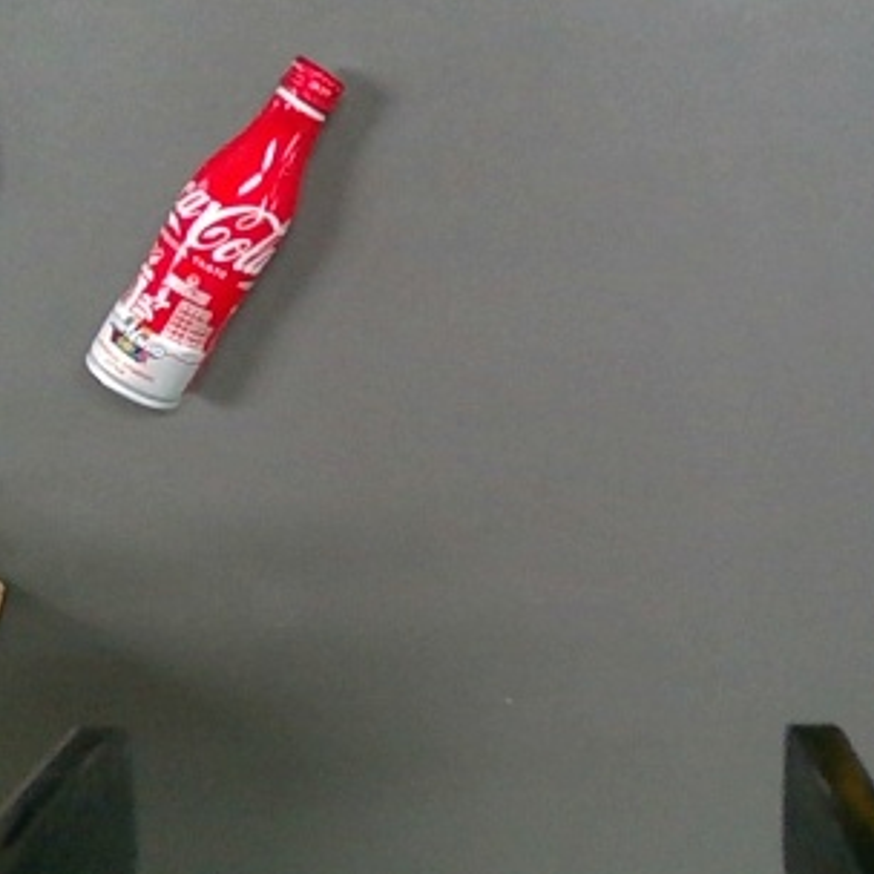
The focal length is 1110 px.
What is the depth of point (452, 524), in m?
0.598
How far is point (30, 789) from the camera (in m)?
0.123
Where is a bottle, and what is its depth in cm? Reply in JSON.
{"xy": [225, 228], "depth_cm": 52.5}
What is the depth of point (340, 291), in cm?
57.9
